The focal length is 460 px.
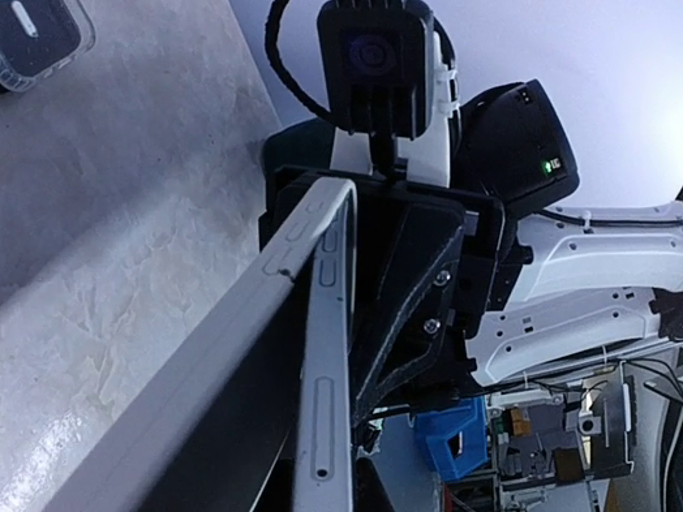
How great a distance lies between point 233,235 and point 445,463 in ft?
2.080

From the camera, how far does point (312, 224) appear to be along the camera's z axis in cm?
10.8

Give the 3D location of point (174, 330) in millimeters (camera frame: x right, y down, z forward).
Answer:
(-101, 45, 264)

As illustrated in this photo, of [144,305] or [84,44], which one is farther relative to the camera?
[144,305]

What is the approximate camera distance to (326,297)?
94 millimetres

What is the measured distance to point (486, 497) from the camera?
3303 mm

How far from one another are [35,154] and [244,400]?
7.31 inches

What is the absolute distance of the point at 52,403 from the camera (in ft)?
0.552

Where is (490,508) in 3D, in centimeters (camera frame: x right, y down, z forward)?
(120.4, 199.4, 315.2)

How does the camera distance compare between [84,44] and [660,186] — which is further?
[660,186]

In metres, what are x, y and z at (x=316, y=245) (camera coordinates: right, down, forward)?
(-0.006, -0.002, 0.105)

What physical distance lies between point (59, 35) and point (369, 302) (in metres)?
0.204

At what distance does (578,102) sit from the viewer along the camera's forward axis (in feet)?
1.676

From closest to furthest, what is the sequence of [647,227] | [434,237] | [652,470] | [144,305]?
[434,237], [144,305], [647,227], [652,470]

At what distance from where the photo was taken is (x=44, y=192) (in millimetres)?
189

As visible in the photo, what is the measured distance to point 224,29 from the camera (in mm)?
417

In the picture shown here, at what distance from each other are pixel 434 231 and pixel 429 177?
0.112ft

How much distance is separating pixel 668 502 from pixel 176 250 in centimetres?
569.4

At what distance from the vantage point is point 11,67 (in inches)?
6.12

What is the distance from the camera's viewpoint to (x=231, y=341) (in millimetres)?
75

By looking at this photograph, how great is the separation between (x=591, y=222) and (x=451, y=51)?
0.203 metres

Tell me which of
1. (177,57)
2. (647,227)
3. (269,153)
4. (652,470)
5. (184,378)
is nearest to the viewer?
(184,378)

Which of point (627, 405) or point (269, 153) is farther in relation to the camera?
point (627, 405)
